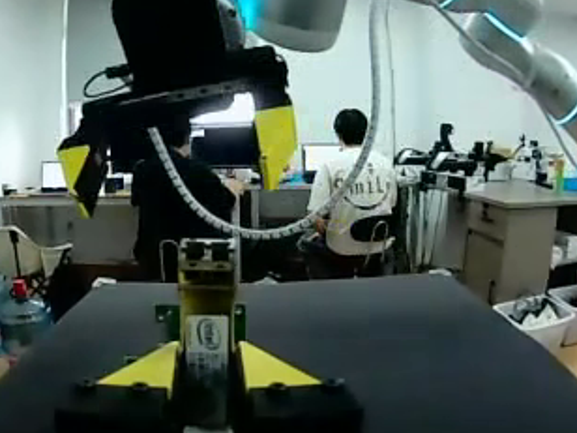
Q1. in the picture how much farther away point [15, 90] is than the slim green-and-silver optical module located at [207, 336]
[cm]
A1. Just about 223.1 centimetres.

Q2. Tell me the distance from the viewpoint to point [225, 398]. [cm]
A2. The camera is 10.9 centimetres from point [225, 398].

Q3. is point [473, 104] more distant from the lens than point [220, 400]
A3. Yep

